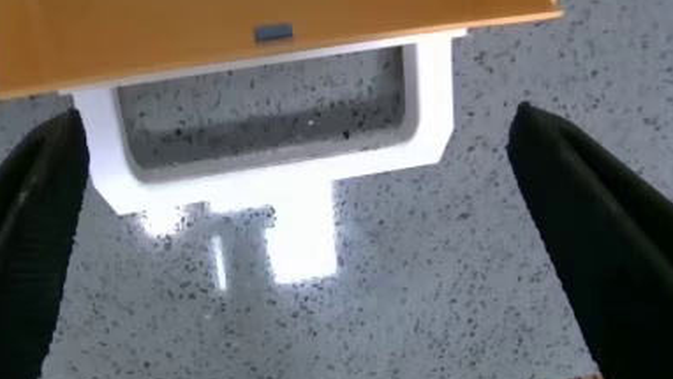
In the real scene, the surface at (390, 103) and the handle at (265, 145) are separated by six centimetres, point to point.
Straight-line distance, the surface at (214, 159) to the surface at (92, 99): seven centimetres.
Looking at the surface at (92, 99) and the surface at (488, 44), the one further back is the surface at (488, 44).
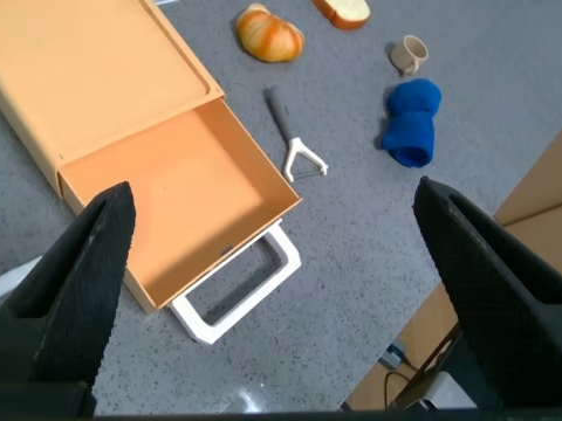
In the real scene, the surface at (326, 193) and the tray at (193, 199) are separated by nineteen centimetres, point to point.
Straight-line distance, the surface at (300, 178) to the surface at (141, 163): twenty-one centimetres.
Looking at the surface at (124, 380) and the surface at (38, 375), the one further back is the surface at (124, 380).
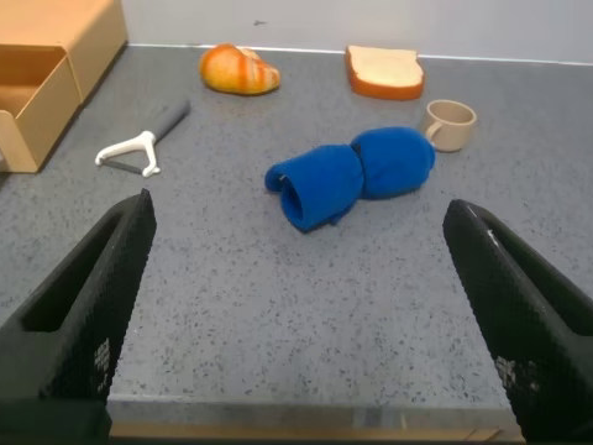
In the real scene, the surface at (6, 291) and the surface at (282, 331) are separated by twenty-one centimetres, point to point.
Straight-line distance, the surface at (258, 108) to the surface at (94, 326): forty-six centimetres.
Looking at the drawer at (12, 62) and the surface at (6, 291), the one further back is the drawer at (12, 62).
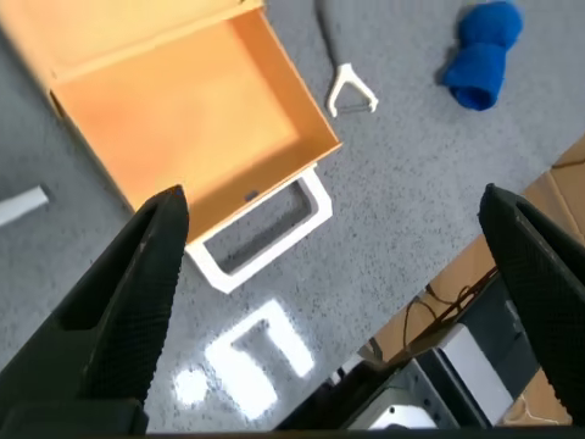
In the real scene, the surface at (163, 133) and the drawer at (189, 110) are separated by four centimetres, point to point.
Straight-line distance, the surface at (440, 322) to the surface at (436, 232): fifteen centimetres.
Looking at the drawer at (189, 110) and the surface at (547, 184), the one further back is the surface at (547, 184).
